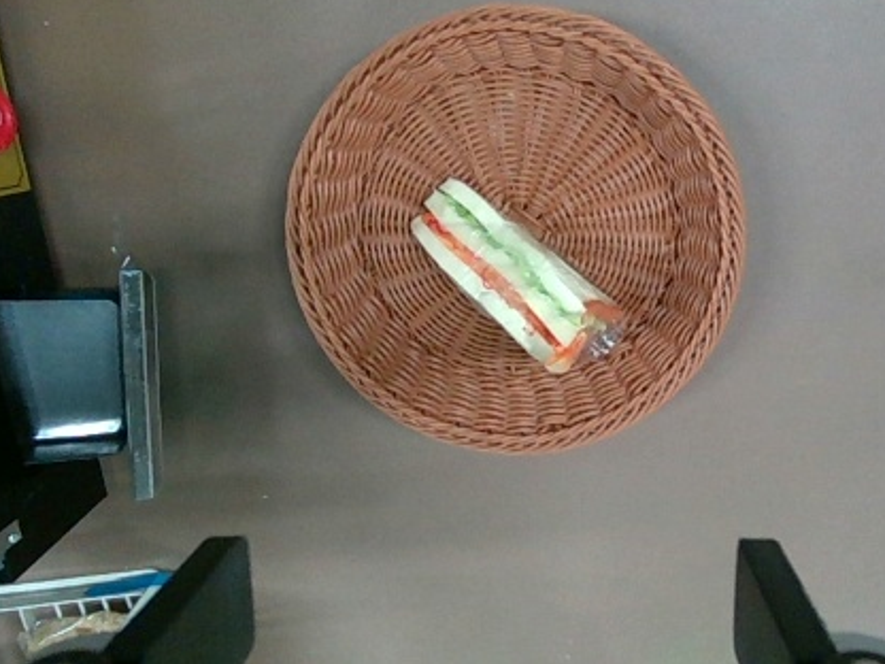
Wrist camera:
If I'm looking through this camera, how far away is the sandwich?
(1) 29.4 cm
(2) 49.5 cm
(2) 49.5 cm
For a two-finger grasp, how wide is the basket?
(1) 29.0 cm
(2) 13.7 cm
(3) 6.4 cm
(1) 29.0 cm
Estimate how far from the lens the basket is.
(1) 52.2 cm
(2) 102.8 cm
(1) 52.2 cm
